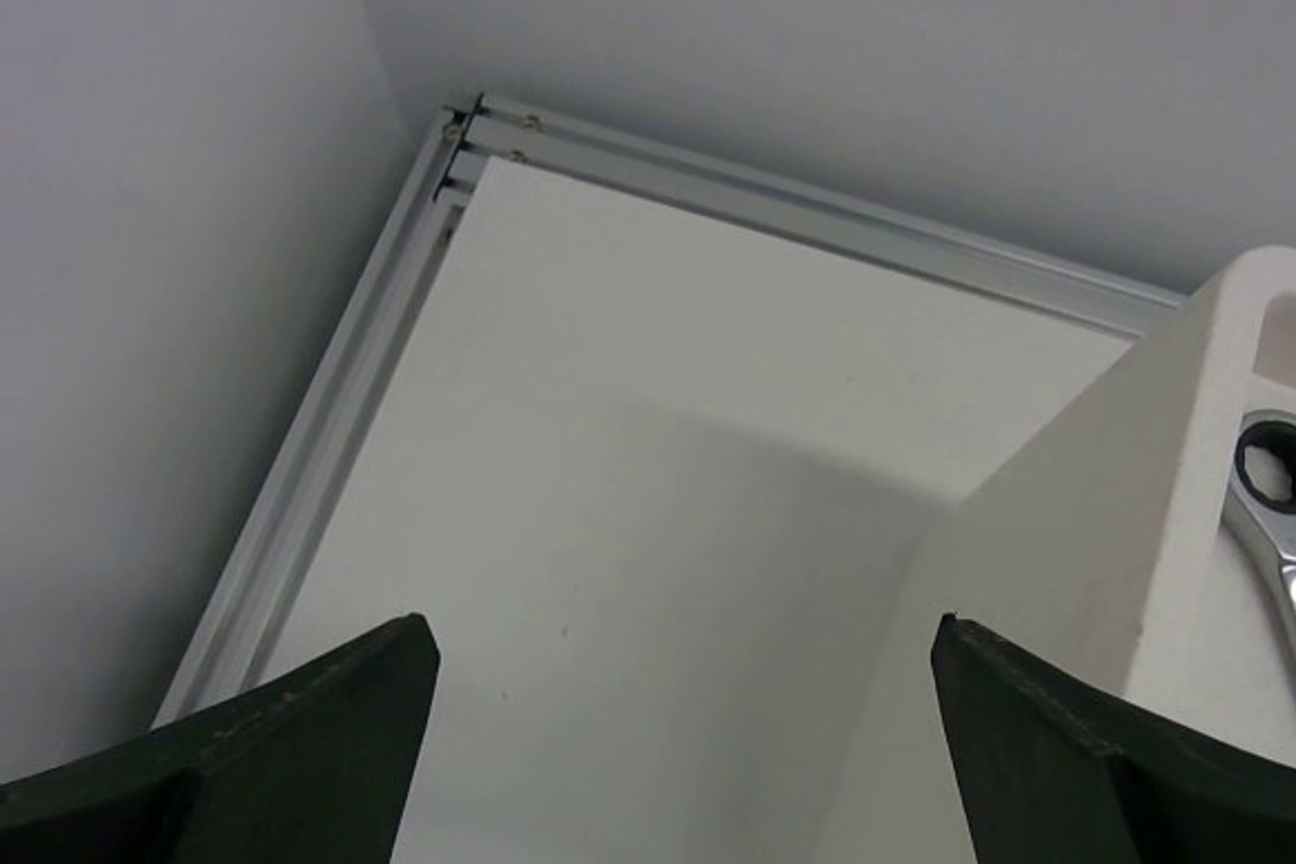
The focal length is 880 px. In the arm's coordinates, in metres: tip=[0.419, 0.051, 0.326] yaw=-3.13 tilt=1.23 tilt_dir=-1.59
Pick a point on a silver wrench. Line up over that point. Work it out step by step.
Silver wrench: pixel (1288, 537)
Going straight down, the gripper lands at: (649, 778)
Gap right in the image ≈ 0.173 m
Gap up in the image ≈ 0.046 m
Image right, in the arm's axes = (cos(yaw), sin(yaw)) = (cos(-3.13), sin(-3.13)) = (-1.000, -0.012)
Image up, in the arm's axes = (-sin(yaw), cos(yaw)) = (0.012, -1.000)
Move = gap right × image right + gap up × image up = 0.173 × (-1.000, -0.012) + 0.046 × (0.012, -1.000) = (-0.172, -0.048) m
Goal = tip + move = (0.419, 0.051) + (-0.172, -0.048) = (0.247, 0.003) m
Length of the move = √((-0.172)² + (-0.048)²) = 0.179 m
Lined up before moving (within 0.02 m)? 0.179 ≥ 0.02, so no
